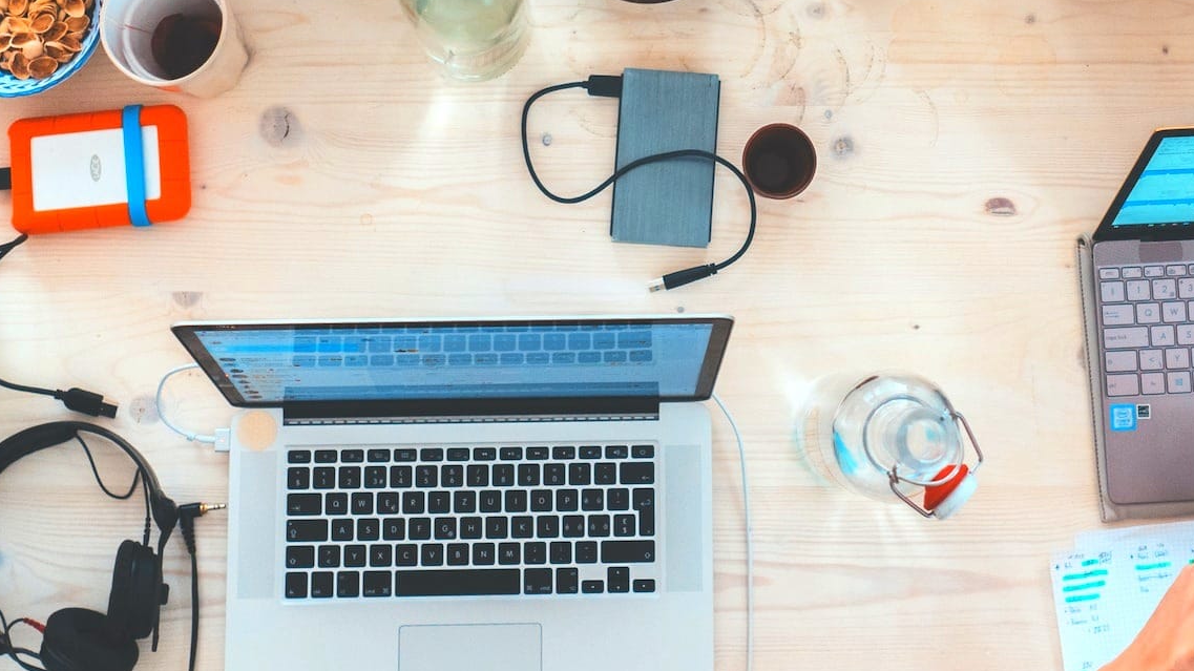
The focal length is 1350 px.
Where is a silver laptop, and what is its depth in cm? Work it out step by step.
Position in the image: (466, 536)
Endpoints: (231, 540), (706, 531)
Size in the image = √((706 − 231)² + (540 − 531)²) = 475 px
Actual size ≈ 34.7 cm
Distance from the camera = focal length × actual size ÷ size in the image = 1350 × 34.7 ÷ 475 = 98.6 cm
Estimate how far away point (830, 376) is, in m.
1.032
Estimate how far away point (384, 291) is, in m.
1.039
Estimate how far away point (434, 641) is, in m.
0.987
